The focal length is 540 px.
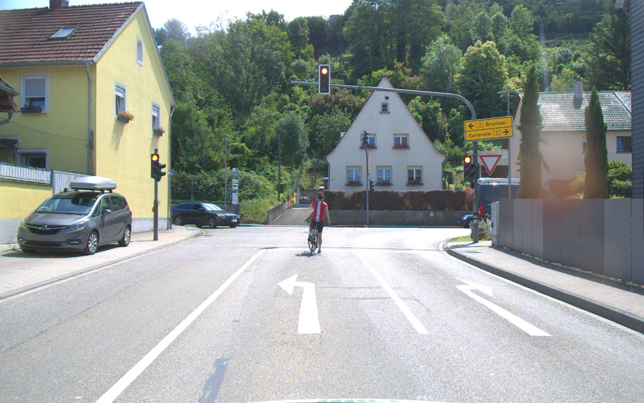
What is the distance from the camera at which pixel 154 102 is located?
25633 mm

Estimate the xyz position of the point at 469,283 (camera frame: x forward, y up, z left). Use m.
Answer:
(10.07, -1.51, -2.65)

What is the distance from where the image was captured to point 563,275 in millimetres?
10335

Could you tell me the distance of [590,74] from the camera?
74803 mm

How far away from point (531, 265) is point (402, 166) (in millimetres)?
34262

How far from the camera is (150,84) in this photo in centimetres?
2514

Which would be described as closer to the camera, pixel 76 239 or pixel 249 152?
pixel 76 239

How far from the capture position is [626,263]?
9.77 meters

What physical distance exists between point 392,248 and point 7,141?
47.4 feet

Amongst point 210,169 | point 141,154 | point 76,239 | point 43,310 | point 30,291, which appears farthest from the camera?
point 210,169

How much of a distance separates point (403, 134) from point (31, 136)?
103ft

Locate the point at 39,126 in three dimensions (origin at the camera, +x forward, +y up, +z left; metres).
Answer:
(20.18, 2.54, 10.72)

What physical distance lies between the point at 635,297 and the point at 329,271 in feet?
18.3

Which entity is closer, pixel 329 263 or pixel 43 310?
pixel 43 310

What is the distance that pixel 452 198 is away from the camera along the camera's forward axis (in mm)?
40104

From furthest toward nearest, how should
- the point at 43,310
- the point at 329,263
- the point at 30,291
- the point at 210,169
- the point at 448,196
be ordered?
1. the point at 210,169
2. the point at 448,196
3. the point at 329,263
4. the point at 30,291
5. the point at 43,310

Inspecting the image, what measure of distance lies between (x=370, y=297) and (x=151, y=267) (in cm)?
580

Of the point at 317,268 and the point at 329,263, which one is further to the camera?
the point at 329,263

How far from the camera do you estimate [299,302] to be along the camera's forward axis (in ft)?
25.7

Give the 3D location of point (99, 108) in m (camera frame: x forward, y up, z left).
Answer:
(20.10, 3.18, 8.46)

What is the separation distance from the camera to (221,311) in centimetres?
717

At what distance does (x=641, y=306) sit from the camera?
7.49 metres

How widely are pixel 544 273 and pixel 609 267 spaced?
1.17 meters
